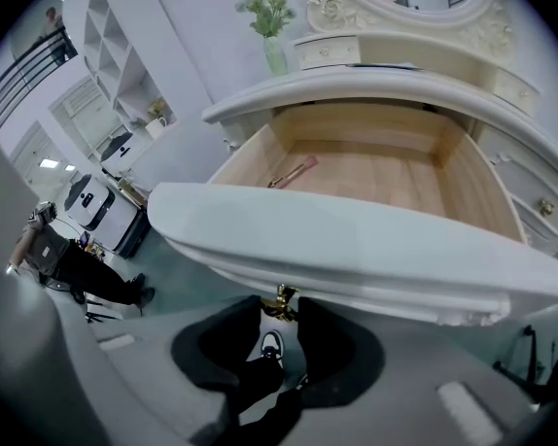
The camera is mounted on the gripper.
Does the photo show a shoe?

yes

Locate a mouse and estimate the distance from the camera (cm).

can't see any mouse

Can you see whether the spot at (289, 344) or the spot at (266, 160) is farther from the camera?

the spot at (289, 344)

